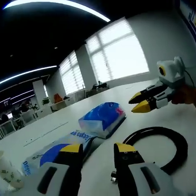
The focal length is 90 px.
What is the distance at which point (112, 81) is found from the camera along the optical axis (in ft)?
8.489

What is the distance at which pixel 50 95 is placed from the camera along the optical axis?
5271 mm

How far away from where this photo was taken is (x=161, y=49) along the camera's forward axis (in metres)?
1.337

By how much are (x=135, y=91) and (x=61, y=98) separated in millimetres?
3264

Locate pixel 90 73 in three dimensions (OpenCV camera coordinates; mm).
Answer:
(-296, -900, 3099)

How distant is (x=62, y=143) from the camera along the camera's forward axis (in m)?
0.203

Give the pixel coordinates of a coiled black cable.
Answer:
[155, 143]

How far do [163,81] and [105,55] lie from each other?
2670 millimetres

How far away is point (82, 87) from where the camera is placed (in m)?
3.598

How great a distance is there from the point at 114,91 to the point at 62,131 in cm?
91.7

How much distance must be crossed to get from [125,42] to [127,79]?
1107 mm

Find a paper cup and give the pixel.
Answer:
(2, 167)

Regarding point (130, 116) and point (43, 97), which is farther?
point (43, 97)

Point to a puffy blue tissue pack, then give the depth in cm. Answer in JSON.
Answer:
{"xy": [102, 116], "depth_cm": 23.4}

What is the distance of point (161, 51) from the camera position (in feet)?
4.471

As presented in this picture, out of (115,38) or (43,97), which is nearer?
(115,38)

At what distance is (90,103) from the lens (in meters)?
0.796

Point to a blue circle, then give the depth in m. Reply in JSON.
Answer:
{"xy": [53, 155], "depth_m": 0.155}

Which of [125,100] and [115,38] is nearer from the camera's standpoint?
[125,100]

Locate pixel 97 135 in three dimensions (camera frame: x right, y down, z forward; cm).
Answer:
(-0.1, 9.4, 20.3)

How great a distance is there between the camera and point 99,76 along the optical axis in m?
2.935
